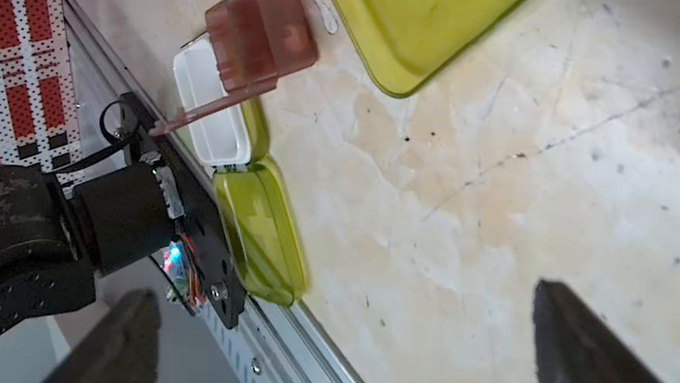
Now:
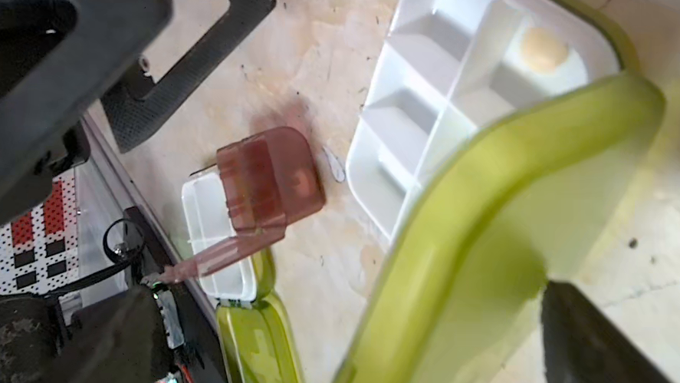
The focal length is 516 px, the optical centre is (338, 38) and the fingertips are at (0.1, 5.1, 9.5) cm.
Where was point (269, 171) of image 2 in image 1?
[259, 28]
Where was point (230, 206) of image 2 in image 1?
[221, 69]
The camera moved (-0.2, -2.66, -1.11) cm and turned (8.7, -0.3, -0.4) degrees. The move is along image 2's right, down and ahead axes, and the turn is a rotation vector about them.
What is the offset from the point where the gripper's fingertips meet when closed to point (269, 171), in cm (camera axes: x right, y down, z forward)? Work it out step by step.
Same point in image 1: (259, 28)
Lens distortion: small, but non-square pixels can throw off triangulation
Depth by eye ~ 22.2 cm
Right of the camera ~ -3.0 cm
Down from the camera ~ 5.3 cm
Offset = (right, down, depth) - fingertips = (-3.0, 5.3, 22.2) - (0.1, 5.1, 9.5) = (-3.1, 0.2, 12.7) cm
Would closing now pinch that exact spot? no
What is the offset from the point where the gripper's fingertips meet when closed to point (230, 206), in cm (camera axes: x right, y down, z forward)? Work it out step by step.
Same point in image 1: (221, 69)
Lens distortion: small, but non-square pixels can throw off triangulation
Depth by eye ~ 25.2 cm
Right of the camera ~ -5.3 cm
Down from the camera ~ 7.6 cm
Offset = (right, down, depth) - fingertips = (-5.3, 7.6, 25.2) - (0.1, 5.1, 9.5) = (-5.4, 2.5, 15.7) cm
Would closing now pinch that exact spot? no
